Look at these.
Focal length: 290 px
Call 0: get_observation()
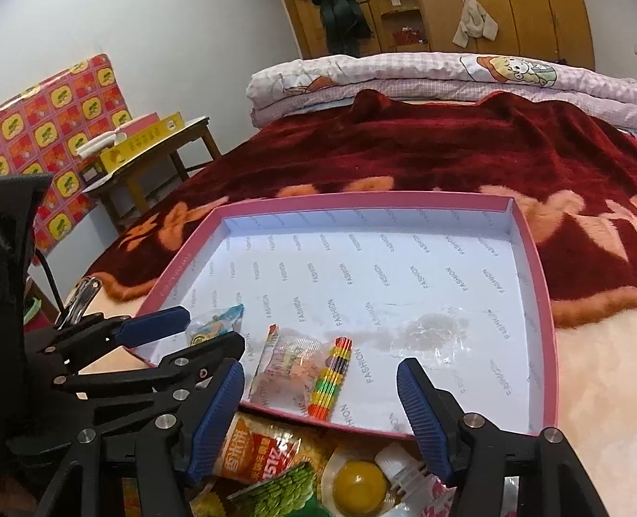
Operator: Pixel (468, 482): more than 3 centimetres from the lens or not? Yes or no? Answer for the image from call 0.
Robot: Yes
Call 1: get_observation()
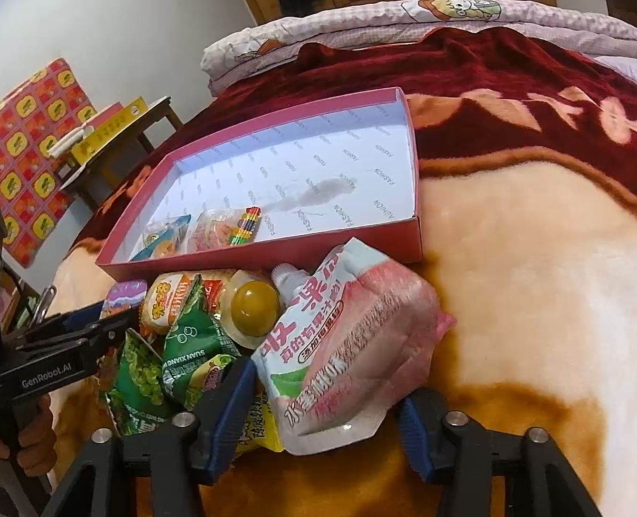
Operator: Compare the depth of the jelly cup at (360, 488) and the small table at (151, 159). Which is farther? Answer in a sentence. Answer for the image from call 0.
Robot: It's the small table.
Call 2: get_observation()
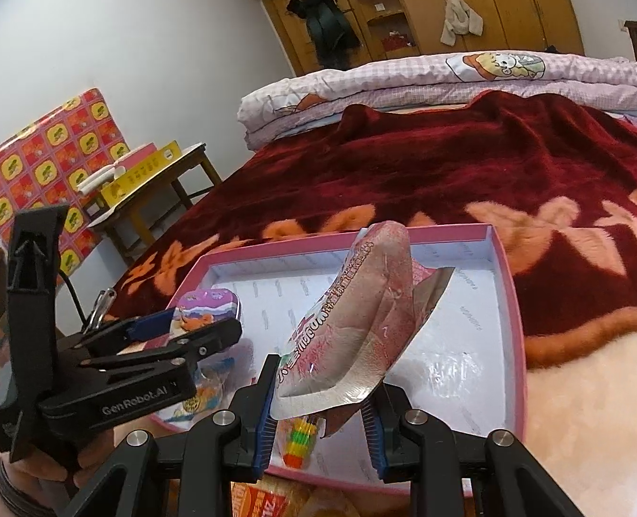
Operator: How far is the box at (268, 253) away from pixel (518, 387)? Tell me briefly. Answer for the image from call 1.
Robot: 13.8 centimetres
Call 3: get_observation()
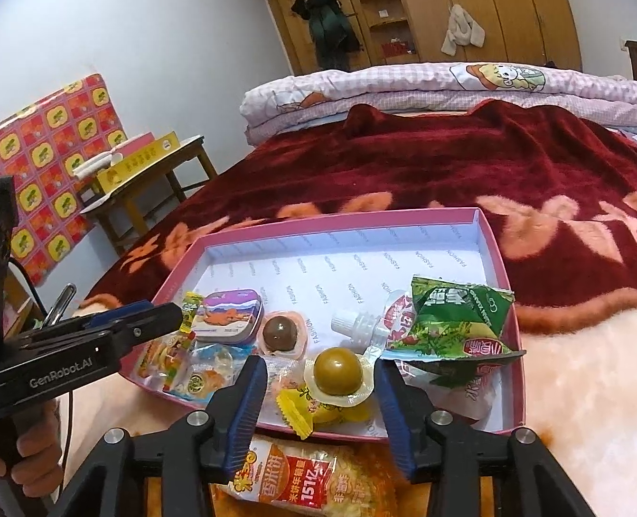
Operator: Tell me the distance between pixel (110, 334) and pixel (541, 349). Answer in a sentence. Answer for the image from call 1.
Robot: I'd say 23.6 centimetres.
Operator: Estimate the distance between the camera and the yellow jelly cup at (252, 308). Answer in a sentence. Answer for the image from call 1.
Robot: The camera is 14.0 centimetres from the yellow jelly cup at (252, 308).
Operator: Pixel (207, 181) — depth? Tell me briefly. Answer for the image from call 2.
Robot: Close to 177.9 centimetres.
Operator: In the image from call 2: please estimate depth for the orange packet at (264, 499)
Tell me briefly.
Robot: Somewhere near 11.2 centimetres.
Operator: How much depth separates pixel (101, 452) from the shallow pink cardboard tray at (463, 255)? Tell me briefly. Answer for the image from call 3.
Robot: About 16.8 centimetres further away.
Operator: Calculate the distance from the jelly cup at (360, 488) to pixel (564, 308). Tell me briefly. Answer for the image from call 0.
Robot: Close to 17.0 centimetres.
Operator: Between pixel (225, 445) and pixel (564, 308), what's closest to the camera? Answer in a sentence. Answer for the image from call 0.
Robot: I'd say pixel (225, 445).
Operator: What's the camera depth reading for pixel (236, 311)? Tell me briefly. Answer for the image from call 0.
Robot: 21.8 centimetres or so.
